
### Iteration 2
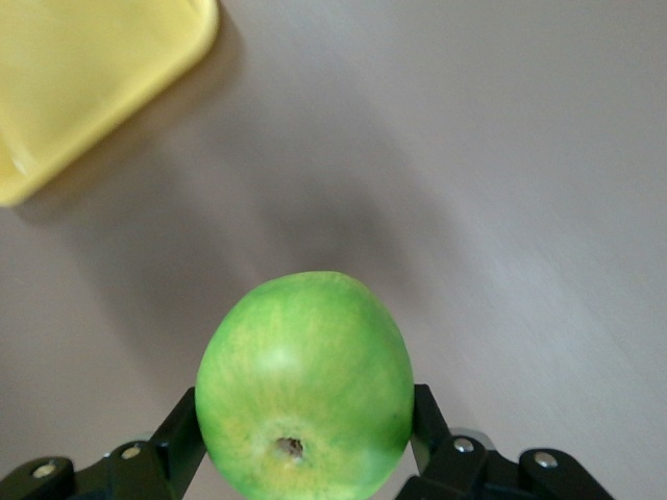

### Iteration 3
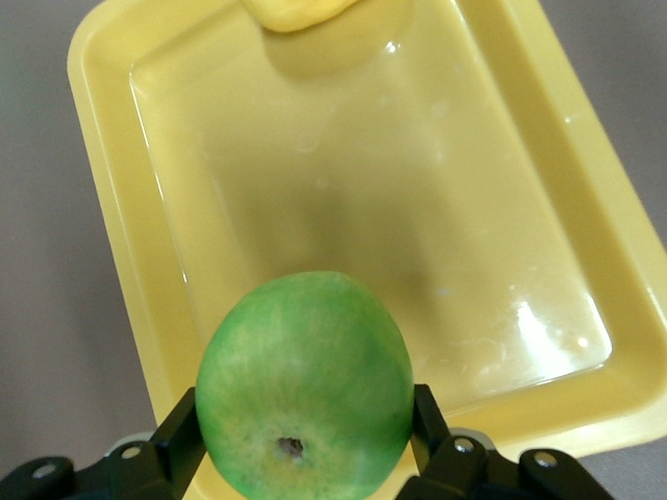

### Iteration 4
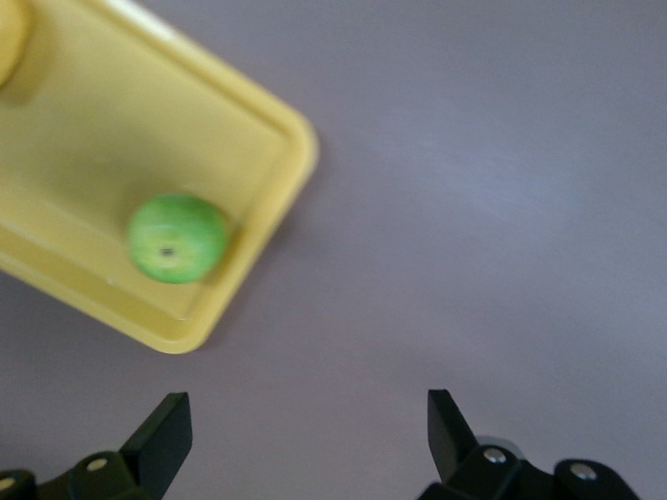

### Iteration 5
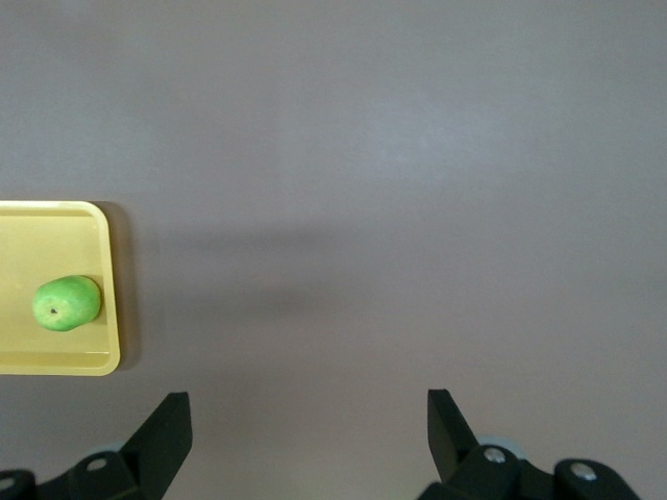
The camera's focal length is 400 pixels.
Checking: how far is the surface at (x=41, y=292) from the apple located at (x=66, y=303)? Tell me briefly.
Somewhere around 4.0 cm.
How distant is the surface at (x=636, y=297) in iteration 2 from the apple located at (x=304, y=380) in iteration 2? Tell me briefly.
Just about 24.2 cm.
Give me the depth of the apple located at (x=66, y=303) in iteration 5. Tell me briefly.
Close to 54.0 cm.
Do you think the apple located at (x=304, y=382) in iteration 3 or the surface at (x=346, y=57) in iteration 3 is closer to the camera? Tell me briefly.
Going with the apple located at (x=304, y=382) in iteration 3.
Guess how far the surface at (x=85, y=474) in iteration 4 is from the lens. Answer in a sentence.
The depth is 9.9 cm.
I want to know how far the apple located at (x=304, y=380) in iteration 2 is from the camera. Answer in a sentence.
I'd estimate 11.4 cm.
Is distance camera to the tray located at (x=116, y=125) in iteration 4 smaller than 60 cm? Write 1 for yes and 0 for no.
1
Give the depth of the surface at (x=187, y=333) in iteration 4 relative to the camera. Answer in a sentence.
It's 39.0 cm away.
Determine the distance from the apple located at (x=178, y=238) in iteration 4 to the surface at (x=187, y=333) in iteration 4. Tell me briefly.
Just about 11.9 cm.
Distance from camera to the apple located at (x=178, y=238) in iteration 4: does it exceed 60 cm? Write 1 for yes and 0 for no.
0
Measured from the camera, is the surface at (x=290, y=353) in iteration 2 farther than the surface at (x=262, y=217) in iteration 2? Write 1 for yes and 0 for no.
0
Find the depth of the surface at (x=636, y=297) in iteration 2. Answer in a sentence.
That's 25.2 cm.
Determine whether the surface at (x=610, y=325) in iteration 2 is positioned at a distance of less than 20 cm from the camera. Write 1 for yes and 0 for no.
0
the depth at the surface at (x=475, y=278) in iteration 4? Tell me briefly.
Depth: 40.7 cm.
